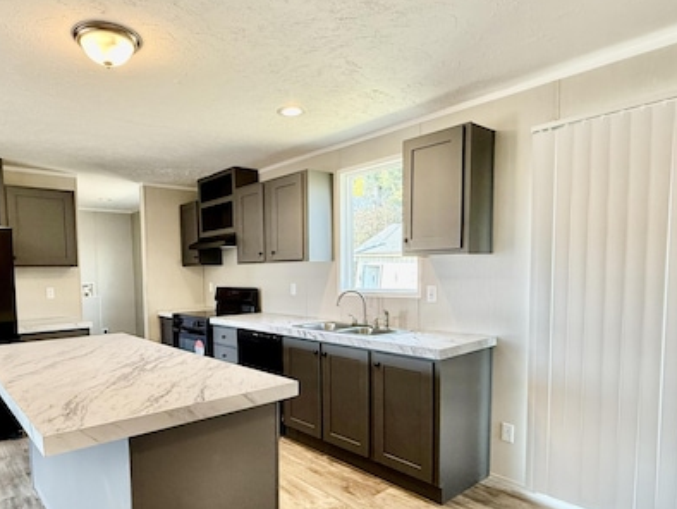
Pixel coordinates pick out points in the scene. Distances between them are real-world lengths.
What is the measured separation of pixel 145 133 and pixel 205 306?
269 cm

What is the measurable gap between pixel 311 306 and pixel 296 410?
41.4 inches

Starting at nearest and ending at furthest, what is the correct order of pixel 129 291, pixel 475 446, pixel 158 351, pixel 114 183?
pixel 158 351 → pixel 475 446 → pixel 114 183 → pixel 129 291

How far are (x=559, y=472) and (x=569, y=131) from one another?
72.4 inches

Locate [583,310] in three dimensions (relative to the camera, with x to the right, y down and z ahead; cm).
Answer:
(125, 32, 257)

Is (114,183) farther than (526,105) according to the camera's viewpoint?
Yes

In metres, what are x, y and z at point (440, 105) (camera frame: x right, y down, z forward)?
(0.62, -0.93, 3.17)

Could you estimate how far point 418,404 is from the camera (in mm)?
2599

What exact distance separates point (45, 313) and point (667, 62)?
4.90m

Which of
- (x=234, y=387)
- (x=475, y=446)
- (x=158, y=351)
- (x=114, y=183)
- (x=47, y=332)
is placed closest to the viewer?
(x=234, y=387)

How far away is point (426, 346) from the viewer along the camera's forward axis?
2540 mm

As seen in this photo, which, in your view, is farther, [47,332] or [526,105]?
[47,332]

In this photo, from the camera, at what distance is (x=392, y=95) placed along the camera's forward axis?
293 cm

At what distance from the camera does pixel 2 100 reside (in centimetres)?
252

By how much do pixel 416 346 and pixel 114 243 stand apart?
618 cm

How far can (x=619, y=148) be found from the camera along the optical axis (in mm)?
2511

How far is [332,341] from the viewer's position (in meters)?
3.04

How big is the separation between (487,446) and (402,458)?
58 centimetres

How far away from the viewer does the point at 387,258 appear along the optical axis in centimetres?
361

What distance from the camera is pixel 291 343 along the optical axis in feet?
10.9

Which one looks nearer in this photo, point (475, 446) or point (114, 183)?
point (475, 446)

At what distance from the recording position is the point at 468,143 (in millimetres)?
2794

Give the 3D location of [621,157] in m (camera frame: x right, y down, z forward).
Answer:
(1.33, -0.44, 2.50)
